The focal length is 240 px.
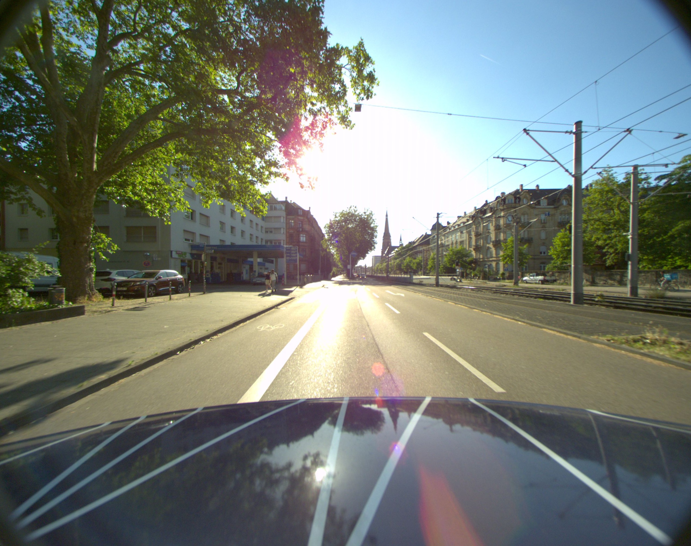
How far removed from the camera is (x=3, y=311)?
257 inches

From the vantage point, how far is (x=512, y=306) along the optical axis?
10263mm

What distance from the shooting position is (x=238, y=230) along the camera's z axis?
43.1 meters

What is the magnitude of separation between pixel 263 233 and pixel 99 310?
49.4 metres

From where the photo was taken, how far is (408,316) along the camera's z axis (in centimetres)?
880

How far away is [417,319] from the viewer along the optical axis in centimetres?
834

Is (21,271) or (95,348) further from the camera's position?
(21,271)

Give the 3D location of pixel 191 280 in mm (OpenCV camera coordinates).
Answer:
(-18745, 592, 29321)

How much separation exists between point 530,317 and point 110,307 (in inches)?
601

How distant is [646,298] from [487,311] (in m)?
12.3

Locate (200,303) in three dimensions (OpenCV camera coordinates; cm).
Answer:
(-744, 142, 1234)

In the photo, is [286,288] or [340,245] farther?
[340,245]

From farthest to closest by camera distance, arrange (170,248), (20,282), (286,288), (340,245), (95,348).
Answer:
(340,245) → (170,248) → (286,288) → (20,282) → (95,348)

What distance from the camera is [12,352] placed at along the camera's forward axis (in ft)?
15.8

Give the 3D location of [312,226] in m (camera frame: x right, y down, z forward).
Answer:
(-10.29, -14.80, 73.45)

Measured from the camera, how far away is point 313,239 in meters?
70.9

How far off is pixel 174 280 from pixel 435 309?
54.0ft

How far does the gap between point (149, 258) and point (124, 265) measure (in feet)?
9.44

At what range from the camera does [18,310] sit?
6.97 m

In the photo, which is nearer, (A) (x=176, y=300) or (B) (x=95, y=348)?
(B) (x=95, y=348)

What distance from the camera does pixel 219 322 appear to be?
8025 millimetres

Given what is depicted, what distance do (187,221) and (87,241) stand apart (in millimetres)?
21599

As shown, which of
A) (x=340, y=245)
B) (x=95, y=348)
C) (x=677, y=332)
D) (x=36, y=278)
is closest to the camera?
(x=95, y=348)
